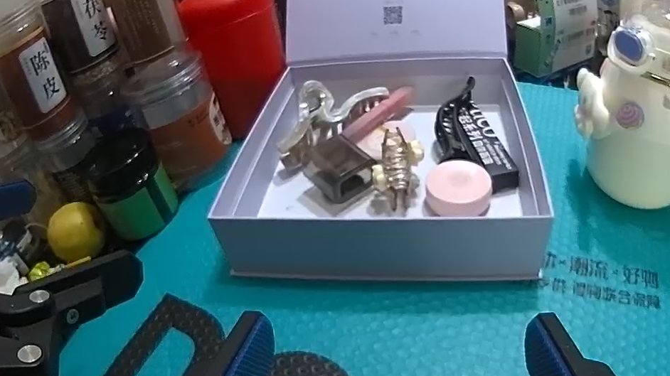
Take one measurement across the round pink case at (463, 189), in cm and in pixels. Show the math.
Actual span ~ 4.9 cm
Endpoints: (426, 189), (492, 189)
Span in pixels = 492 - 426 = 66 px
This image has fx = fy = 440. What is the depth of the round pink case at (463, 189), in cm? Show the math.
Distance = focal length * actual span / span in pixels = 440 * 4.9 / 66 = 32.7 cm
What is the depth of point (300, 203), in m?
0.350
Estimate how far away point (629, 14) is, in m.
0.264
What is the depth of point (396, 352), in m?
0.251
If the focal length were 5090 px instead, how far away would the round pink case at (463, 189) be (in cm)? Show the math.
Distance = focal length * actual span / span in pixels = 5090 * 4.9 / 66 = 377.9 cm
